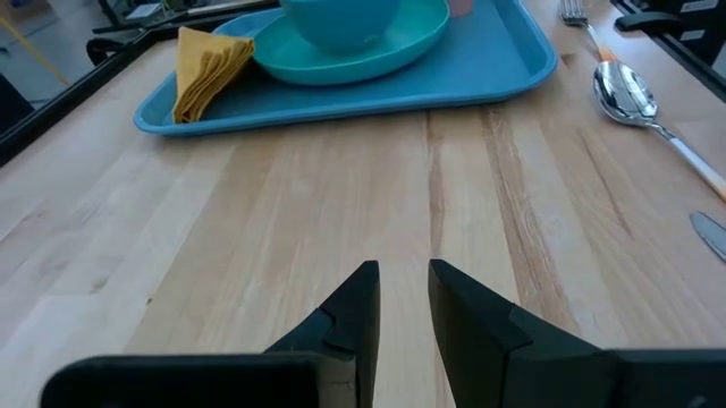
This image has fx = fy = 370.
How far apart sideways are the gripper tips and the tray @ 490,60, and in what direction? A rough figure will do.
right 12 centimetres
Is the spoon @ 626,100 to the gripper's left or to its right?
right
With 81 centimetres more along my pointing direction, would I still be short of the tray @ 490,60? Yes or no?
no
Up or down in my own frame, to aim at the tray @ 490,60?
up
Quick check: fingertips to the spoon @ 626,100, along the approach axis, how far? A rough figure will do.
21 centimetres
